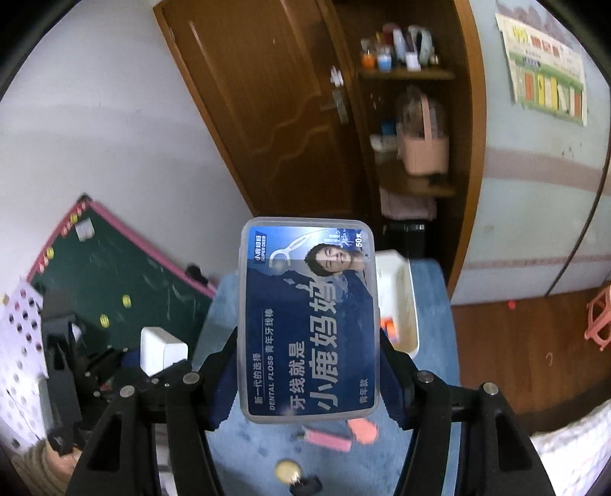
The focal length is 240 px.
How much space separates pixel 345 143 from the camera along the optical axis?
1142 mm

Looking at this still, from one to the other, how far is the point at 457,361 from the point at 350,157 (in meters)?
1.164

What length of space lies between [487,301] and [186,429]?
1.404 meters

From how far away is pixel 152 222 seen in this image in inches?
33.65

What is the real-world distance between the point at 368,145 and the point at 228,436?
134.6 centimetres

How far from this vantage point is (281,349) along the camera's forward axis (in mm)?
87

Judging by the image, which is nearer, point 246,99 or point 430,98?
point 430,98

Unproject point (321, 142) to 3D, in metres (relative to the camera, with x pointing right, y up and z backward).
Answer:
(0.070, 0.701, -1.164)

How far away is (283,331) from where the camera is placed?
0.291 ft

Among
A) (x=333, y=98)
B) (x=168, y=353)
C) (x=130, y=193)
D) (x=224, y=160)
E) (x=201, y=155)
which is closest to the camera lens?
(x=168, y=353)

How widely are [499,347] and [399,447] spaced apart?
96.8 centimetres

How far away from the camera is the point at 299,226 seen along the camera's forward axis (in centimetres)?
9.7

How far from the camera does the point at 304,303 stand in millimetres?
91

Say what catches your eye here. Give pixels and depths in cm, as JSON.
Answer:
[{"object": "blue dental floss box", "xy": [307, 317], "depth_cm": 9.0}, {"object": "pink hair roller", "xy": [328, 441], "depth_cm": 35.1}, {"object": "white adapter", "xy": [160, 349], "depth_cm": 17.8}]

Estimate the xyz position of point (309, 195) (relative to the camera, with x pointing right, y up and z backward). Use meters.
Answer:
(0.000, 0.479, -1.473)

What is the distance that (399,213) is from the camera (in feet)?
3.244

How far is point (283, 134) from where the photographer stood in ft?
3.801

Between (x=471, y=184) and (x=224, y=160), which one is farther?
(x=224, y=160)
